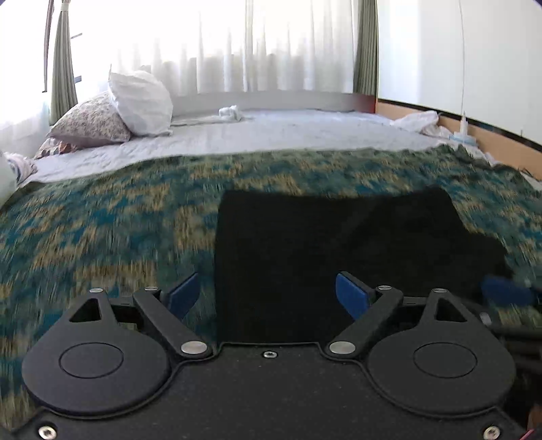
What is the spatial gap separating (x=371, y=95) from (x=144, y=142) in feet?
5.210

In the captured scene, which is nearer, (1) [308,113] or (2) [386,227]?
(2) [386,227]

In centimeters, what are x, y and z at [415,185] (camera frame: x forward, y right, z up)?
(46.0, 30.0, 5.8)

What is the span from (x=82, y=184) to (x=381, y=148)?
0.847m

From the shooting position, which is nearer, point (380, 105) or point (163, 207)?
point (163, 207)

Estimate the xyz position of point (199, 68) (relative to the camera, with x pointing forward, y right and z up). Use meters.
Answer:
(1.425, -0.462, 0.958)

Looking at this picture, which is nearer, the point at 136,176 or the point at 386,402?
the point at 386,402

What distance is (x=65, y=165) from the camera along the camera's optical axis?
68.4 centimetres

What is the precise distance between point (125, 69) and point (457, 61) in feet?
6.504

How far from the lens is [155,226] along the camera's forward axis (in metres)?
0.322

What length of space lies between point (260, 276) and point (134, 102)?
997 millimetres

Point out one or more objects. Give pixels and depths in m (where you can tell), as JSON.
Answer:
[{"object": "floral pillow", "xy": [88, 122], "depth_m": 0.835}, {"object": "white pillow", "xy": [142, 101], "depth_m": 0.896}, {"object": "white sheet", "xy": [271, 135]}, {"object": "black pants", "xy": [338, 244], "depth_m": 0.266}, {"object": "crumpled white cloth", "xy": [420, 122], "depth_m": 1.016}]

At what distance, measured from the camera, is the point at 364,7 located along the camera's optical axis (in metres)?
1.344

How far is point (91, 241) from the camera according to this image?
283 millimetres

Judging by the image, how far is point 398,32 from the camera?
3.803ft

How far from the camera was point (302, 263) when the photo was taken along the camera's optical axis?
241 mm

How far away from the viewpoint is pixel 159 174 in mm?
505

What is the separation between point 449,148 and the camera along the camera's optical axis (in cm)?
67.4
